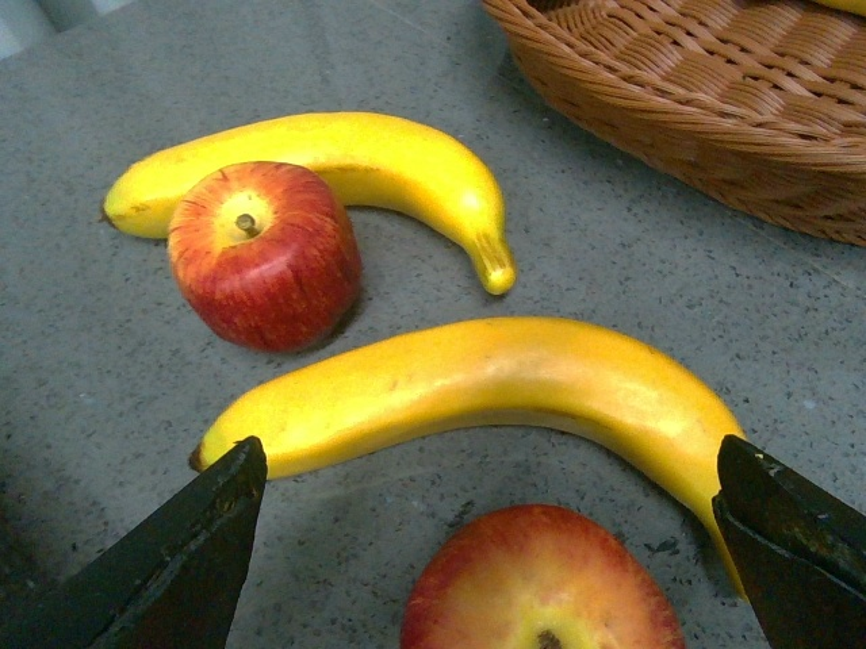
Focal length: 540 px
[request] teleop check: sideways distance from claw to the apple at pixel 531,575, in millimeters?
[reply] 14 millimeters to the right.
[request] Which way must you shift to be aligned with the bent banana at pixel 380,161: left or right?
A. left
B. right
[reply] A.
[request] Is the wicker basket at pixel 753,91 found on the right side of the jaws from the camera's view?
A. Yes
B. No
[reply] A.
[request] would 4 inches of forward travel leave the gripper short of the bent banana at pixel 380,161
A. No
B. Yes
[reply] B.
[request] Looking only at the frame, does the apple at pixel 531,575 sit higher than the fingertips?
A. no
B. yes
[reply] A.
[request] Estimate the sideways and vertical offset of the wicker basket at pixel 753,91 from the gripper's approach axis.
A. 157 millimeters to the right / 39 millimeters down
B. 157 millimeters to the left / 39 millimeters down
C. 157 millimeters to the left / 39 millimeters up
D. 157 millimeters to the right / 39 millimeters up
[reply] D.
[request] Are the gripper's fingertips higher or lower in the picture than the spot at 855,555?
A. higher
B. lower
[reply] A.
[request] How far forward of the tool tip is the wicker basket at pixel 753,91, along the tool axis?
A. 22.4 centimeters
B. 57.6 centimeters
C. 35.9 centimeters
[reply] A.
